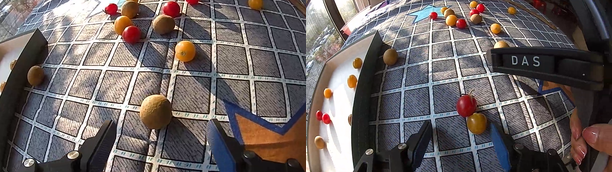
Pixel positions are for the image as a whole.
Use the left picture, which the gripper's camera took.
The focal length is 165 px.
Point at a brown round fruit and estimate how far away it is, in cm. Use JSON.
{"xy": [155, 111], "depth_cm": 11.8}
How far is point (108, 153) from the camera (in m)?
0.092
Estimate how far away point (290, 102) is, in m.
0.122
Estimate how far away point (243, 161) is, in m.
0.067
